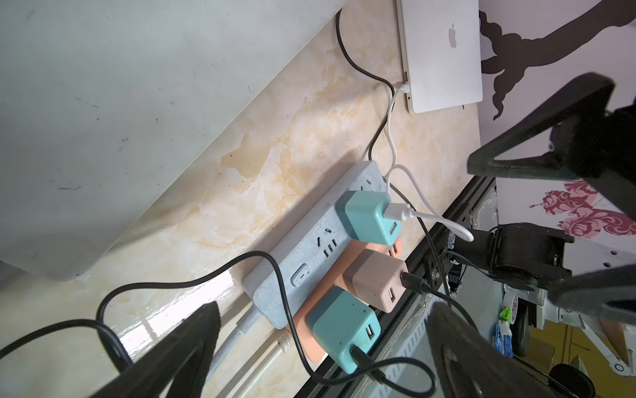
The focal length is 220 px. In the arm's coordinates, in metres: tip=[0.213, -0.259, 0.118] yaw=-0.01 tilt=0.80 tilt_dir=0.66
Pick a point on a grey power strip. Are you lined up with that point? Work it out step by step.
Grey power strip: pixel (310, 247)
Where the gripper would land if lowered straight down: (238, 261)
Gap right in the image ~ 0.053 m
Gap up in the image ~ 0.006 m
Image right, in the arm's axes = (cos(yaw), sin(yaw)) = (cos(-0.01), sin(-0.01)) = (1.000, -0.010)
Image up, in the arm's axes = (-sin(yaw), cos(yaw)) = (0.010, 1.000)
Move = gap right * image right + gap up * image up = 0.053 * (1.000, -0.010) + 0.006 * (0.010, 1.000) = (0.053, 0.005) m
Target = tip + move = (0.213, -0.259) + (0.053, 0.005) = (0.266, -0.254) m
Length of the move = sqrt(0.053**2 + 0.005**2) = 0.053 m
Lined up (within 0.02 m)? 0.053 >= 0.02, so no
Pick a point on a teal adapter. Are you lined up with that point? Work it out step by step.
Teal adapter: pixel (343, 324)
Where the gripper would land if lowered straight down: (238, 261)
Gap right in the image ~ 0.061 m
Gap up in the image ~ -0.044 m
Image right, in the arm's axes = (cos(yaw), sin(yaw)) = (cos(-0.01), sin(-0.01)) = (1.000, -0.010)
Image up, in the arm's axes = (-sin(yaw), cos(yaw)) = (0.010, 1.000)
Move = gap right * image right + gap up * image up = 0.061 * (1.000, -0.010) + (-0.044) * (0.010, 1.000) = (0.061, -0.045) m
Target = tip + move = (0.213, -0.259) + (0.061, -0.045) = (0.274, -0.304) m
Length of the move = sqrt(0.061**2 + (-0.045)**2) = 0.076 m
Lined up (within 0.02 m)? 0.076 >= 0.02, so no
